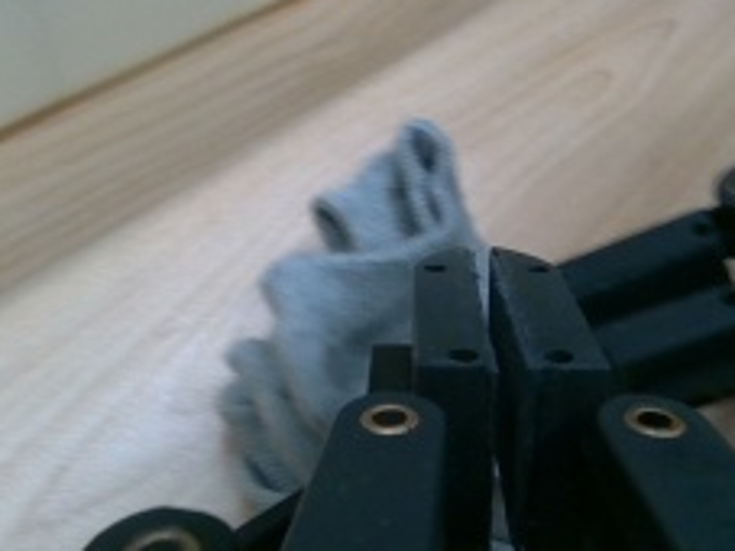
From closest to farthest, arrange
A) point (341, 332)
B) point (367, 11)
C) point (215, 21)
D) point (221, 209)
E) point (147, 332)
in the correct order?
point (341, 332) → point (147, 332) → point (221, 209) → point (215, 21) → point (367, 11)

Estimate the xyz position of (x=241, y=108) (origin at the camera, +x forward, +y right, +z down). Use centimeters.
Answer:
(19.1, -3.4, -4.5)

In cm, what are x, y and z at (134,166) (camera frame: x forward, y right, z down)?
(17.4, -5.6, -2.6)

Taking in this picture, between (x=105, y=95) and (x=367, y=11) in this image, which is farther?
(x=367, y=11)

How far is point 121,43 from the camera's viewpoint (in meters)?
0.180

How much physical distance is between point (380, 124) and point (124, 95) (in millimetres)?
68

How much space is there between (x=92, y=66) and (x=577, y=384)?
154mm

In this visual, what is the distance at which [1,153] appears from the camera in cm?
17.1

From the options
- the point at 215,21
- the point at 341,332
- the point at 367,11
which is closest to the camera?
the point at 341,332

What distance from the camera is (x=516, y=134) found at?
0.199m

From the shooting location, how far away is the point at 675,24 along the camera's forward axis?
248 millimetres

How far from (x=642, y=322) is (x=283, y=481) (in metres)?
0.066

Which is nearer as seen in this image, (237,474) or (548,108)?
(237,474)

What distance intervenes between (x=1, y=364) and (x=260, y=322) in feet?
0.163

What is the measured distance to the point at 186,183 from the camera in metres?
0.173

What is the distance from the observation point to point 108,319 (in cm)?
14.8

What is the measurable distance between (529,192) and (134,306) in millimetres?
102

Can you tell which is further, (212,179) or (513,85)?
(513,85)

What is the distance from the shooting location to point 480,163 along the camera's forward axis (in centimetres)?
18.9

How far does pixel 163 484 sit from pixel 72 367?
0.031m

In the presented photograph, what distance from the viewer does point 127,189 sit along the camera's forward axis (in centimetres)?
16.9

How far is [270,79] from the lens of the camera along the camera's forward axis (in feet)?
0.656

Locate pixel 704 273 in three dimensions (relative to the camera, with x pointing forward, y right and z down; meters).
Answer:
(0.121, 0.060, 0.000)
